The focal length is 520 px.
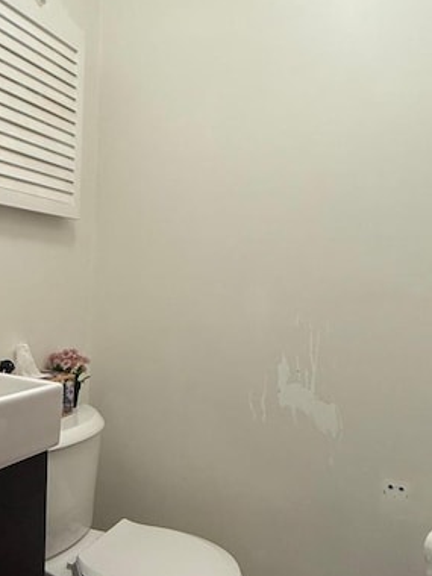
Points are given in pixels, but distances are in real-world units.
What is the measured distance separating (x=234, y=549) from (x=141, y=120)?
143 cm

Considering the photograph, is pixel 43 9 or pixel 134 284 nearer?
pixel 43 9

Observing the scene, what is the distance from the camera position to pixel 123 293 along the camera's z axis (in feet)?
5.79

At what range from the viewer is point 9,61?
1360 mm

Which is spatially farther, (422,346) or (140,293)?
(140,293)

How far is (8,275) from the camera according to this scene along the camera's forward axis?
4.69ft

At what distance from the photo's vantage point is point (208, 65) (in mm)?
1662

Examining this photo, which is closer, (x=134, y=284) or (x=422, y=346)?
(x=422, y=346)

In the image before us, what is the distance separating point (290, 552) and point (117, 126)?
58.5 inches

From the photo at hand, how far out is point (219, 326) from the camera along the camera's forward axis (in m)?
1.64

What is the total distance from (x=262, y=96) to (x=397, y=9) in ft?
1.30

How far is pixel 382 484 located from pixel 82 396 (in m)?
0.91

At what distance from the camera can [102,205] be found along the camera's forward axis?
180 centimetres

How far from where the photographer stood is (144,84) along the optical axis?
5.72ft

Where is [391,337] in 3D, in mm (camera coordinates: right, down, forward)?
(475, 143, 1481)

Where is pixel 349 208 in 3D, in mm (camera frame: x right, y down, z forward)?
(363, -215, 1518)

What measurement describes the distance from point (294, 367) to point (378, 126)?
2.32ft

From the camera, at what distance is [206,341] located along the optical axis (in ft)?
5.42

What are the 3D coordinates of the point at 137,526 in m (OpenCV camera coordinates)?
(-0.23, 0.69, 1.43)

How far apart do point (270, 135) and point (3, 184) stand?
0.78m

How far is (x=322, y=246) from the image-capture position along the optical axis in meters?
1.54
